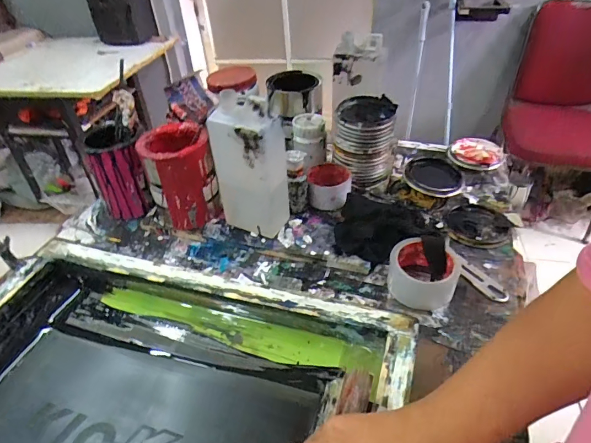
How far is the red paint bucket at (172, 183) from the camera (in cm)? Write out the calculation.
Edges: (165, 123), (200, 228)
Actual size ≈ 18.4 cm
Size in pixels = sqrt((200 - 165)^2 + (228 - 123)^2) = 111 px
Focal length ≈ 400 px
Distance from the camera = focal length * actual size / size in pixels = 400 * 18.4 / 111 = 66.3 cm
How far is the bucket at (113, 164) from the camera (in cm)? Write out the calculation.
Edges: (110, 121), (122, 221)
Actual size ≈ 17.7 cm
Size in pixels = sqrt((122 - 110)^2 + (221 - 121)^2) = 101 px
Distance from the camera = focal length * actual size / size in pixels = 400 * 17.7 / 101 = 70.1 cm
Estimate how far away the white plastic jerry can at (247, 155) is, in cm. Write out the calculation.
Edges: (236, 92), (265, 237)
Actual size ≈ 22.3 cm
Size in pixels = sqrt((265 - 236)^2 + (237 - 92)^2) = 148 px
Distance from the camera = focal length * actual size / size in pixels = 400 * 22.3 / 148 = 60.3 cm
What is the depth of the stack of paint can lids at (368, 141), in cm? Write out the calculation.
Edges: (364, 95), (364, 189)
Actual size ≈ 17.0 cm
Size in pixels = 189 - 95 = 94 px
Distance from the camera = focal length * actual size / size in pixels = 400 * 17.0 / 94 = 72.3 cm
